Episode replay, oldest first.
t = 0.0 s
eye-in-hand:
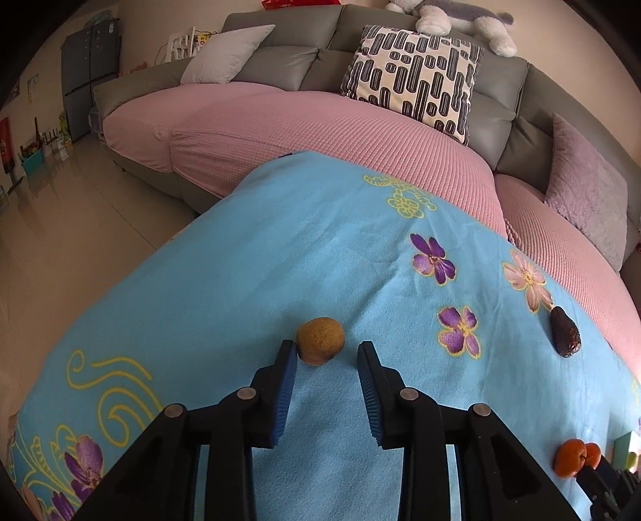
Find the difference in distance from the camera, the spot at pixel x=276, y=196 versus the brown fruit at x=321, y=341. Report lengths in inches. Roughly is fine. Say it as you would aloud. three inches
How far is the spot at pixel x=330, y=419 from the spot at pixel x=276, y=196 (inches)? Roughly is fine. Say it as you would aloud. seven inches
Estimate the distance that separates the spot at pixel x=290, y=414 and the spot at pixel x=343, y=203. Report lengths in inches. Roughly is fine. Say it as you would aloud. seven inches
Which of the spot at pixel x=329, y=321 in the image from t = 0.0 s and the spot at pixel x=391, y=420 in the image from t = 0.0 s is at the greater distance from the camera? the spot at pixel x=329, y=321 in the image from t = 0.0 s
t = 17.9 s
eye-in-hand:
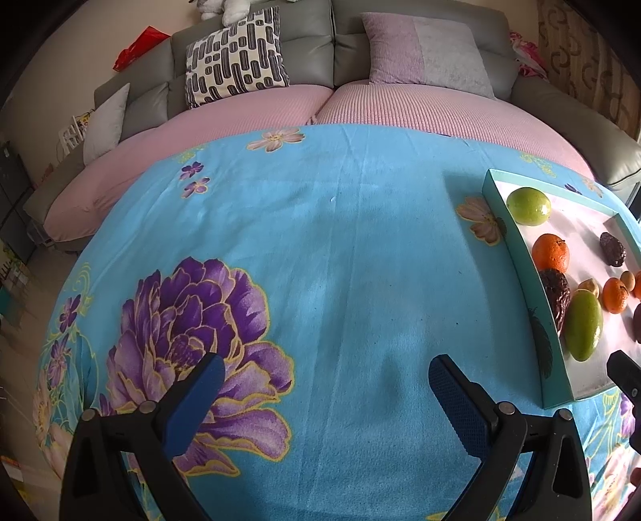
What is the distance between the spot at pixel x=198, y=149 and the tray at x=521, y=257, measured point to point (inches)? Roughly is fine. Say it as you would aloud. nineteen inches
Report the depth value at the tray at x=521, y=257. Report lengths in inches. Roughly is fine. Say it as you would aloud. six inches
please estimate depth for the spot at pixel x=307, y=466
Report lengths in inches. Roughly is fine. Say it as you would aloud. four inches
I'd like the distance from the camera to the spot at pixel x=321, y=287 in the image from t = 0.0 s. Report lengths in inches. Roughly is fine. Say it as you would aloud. six inches
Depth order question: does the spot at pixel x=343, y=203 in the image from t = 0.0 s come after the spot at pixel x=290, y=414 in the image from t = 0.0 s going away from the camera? yes
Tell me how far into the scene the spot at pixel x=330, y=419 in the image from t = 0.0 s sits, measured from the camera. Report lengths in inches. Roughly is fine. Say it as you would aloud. four inches
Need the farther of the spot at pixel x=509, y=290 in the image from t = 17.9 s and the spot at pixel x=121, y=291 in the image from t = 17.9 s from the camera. the spot at pixel x=121, y=291 in the image from t = 17.9 s
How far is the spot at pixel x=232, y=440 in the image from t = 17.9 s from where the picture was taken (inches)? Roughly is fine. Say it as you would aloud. five inches
